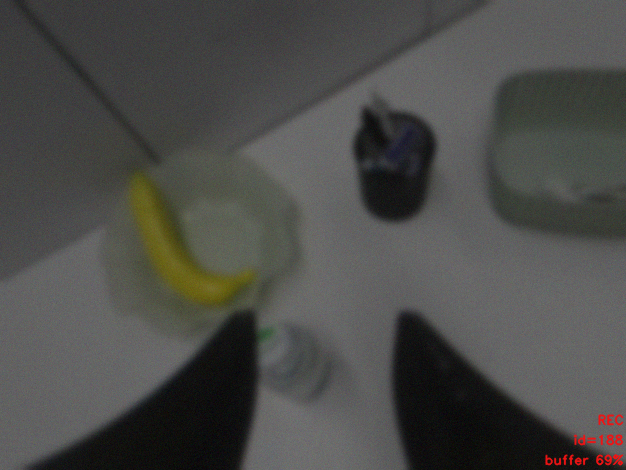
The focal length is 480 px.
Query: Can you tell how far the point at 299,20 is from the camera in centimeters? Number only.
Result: 52.0
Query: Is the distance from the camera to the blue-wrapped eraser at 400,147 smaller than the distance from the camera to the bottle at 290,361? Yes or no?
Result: no
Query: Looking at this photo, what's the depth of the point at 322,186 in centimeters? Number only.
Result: 60.1
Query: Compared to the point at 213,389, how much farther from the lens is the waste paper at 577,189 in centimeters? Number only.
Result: 46.6
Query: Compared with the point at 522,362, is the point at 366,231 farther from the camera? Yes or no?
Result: yes
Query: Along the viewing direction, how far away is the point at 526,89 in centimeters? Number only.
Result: 52.5
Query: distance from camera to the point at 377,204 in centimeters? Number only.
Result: 53.8
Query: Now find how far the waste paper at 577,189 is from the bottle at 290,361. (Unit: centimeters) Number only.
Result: 38.9
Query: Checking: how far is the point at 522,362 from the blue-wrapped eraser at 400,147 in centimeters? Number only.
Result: 24.9
